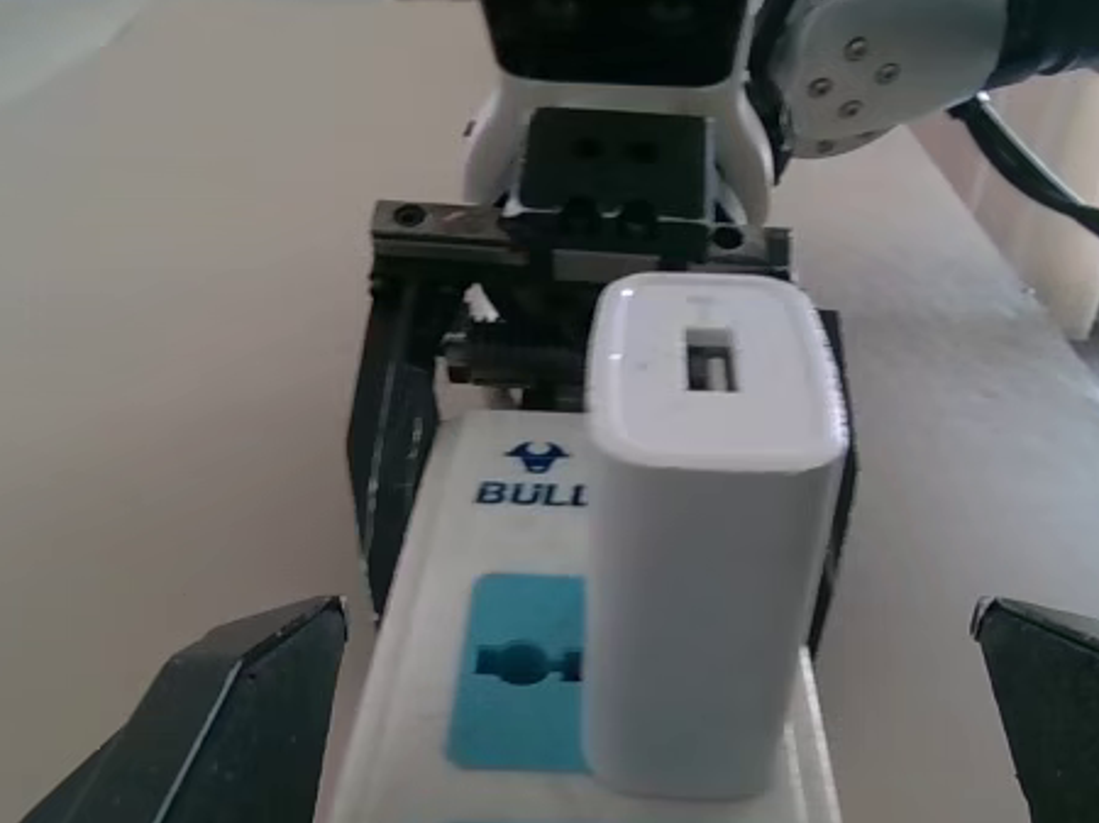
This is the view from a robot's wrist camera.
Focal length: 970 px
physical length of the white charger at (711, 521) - 2.2 inches
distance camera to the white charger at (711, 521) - 3.3 inches
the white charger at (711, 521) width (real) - 0.8 inches
